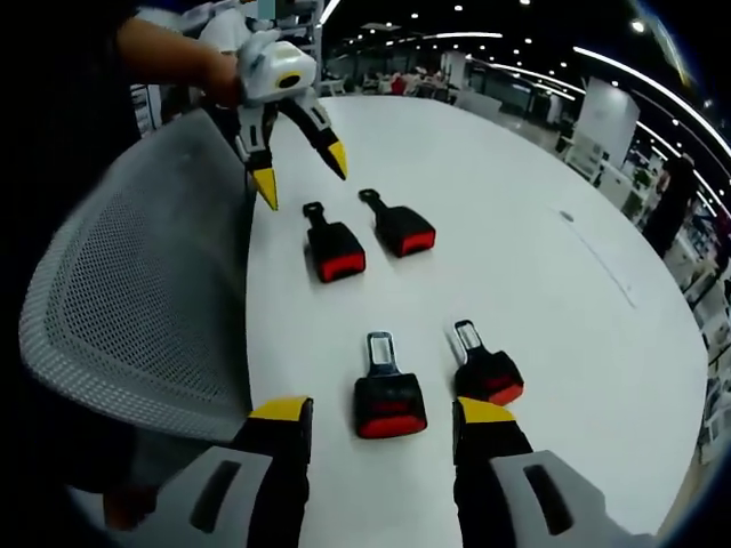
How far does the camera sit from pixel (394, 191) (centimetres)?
Estimated at 39.1 centimetres.
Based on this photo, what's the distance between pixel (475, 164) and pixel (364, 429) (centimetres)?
Estimated: 60.4 centimetres.
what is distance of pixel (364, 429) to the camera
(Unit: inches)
Approximately 6.1 inches.
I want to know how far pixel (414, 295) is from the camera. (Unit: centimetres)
It's roughly 25.5 centimetres from the lens.
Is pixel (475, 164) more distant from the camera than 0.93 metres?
Nope
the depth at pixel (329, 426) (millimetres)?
The camera is 168 millimetres from pixel (329, 426).
